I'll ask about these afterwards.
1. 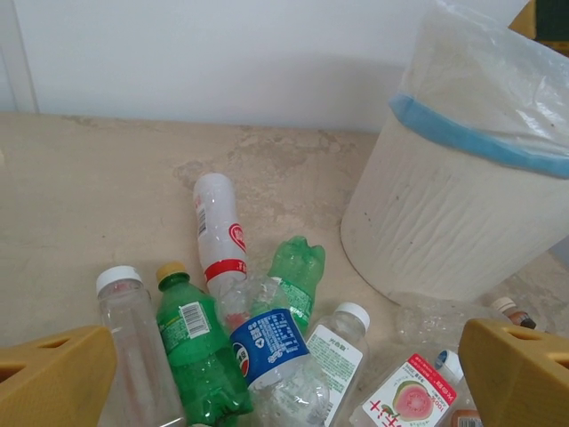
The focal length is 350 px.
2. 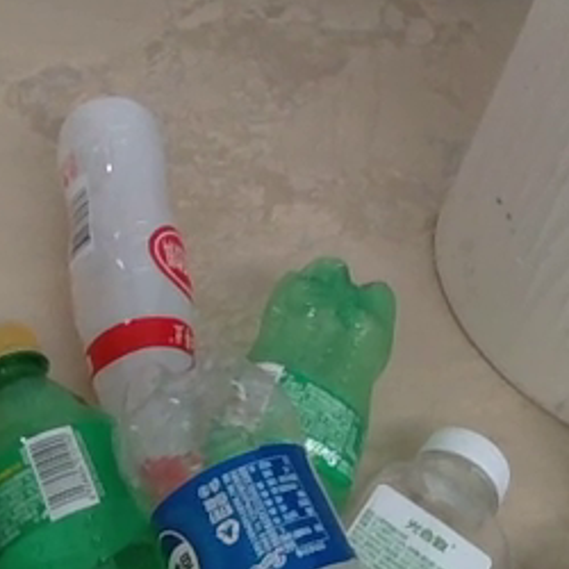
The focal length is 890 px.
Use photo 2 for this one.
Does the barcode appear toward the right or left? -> left
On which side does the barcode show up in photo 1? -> left
